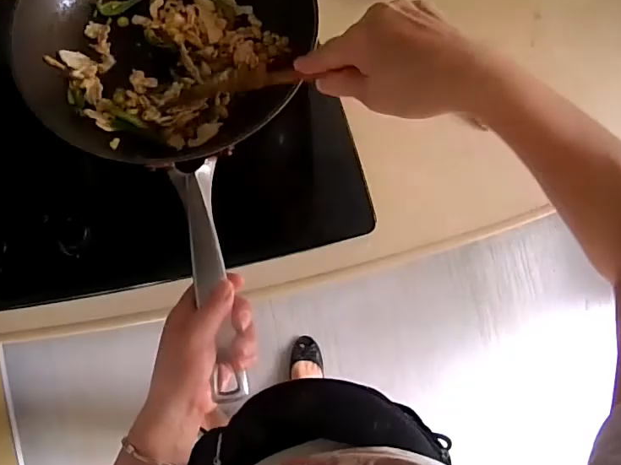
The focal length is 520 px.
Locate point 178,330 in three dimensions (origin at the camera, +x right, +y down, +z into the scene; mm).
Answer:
(-97, 76, 385)

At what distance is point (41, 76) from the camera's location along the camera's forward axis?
1.537 feet

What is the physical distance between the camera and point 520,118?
27.7 cm

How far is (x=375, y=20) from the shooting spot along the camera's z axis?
0.973 feet

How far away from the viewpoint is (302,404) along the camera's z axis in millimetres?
511

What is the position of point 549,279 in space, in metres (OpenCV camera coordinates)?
(0.712, 0.153, 1.405)

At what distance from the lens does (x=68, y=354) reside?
116.2 cm

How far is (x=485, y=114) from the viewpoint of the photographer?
0.926ft

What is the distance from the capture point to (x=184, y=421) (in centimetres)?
37.3

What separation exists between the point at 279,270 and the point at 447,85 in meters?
0.364

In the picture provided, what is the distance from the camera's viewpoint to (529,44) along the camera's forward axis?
674 millimetres

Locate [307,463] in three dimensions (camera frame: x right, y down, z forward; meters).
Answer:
(0.010, 0.195, 0.415)

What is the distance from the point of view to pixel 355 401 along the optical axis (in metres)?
0.506
